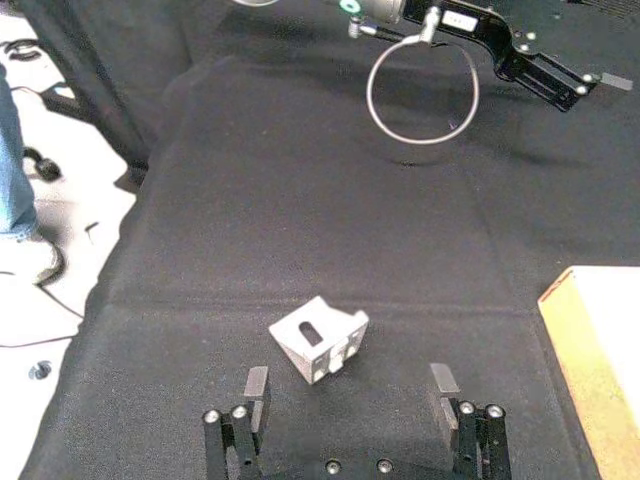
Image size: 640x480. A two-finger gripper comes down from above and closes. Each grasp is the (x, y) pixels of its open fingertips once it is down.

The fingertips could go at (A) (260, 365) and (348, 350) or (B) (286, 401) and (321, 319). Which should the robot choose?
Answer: B

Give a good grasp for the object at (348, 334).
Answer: [[269, 377], [374, 323]]

